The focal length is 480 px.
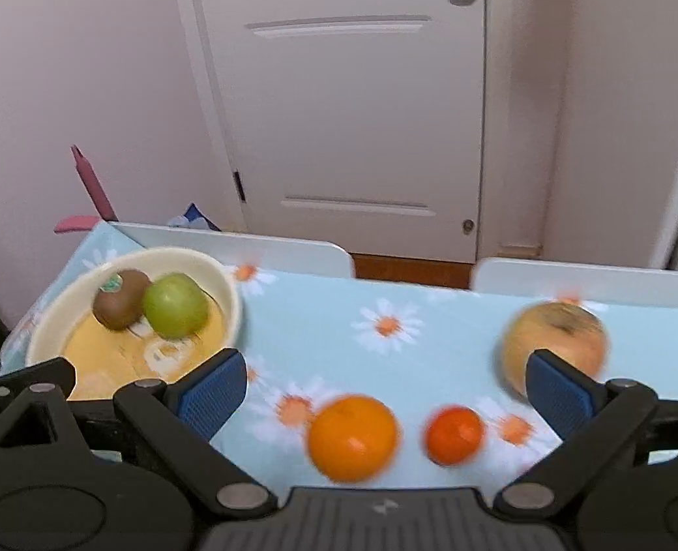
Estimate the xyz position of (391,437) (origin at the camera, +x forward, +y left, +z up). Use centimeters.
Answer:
(28.1, -3.0, -9.8)

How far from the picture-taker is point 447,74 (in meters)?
1.121

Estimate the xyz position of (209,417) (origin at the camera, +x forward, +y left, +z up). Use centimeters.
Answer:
(11.4, 3.2, -3.5)

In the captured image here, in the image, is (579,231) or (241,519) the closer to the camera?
(241,519)

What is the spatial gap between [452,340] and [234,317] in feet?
0.554

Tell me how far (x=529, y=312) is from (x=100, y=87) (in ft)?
3.494

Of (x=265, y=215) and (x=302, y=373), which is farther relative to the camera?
(x=265, y=215)

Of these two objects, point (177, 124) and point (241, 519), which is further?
point (177, 124)

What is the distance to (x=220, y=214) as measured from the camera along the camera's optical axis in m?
1.594

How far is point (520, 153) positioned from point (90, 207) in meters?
1.097

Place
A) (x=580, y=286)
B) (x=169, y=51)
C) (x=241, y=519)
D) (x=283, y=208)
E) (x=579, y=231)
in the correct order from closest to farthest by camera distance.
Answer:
(x=241, y=519), (x=580, y=286), (x=579, y=231), (x=169, y=51), (x=283, y=208)

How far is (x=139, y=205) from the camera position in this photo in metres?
1.201

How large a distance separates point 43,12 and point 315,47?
70.0 cm

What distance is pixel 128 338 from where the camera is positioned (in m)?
0.405

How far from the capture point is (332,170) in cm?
142.7

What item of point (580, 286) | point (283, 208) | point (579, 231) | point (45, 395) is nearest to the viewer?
point (45, 395)

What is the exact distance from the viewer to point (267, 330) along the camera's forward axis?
0.403 m

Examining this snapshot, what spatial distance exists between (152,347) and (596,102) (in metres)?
0.735

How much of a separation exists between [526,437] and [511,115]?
1.041 m

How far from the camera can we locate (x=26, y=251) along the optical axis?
85.2 cm

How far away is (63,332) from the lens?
404 millimetres

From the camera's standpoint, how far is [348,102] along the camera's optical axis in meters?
1.255

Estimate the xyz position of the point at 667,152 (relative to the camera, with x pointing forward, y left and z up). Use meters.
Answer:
(0.371, -0.307, 0.112)
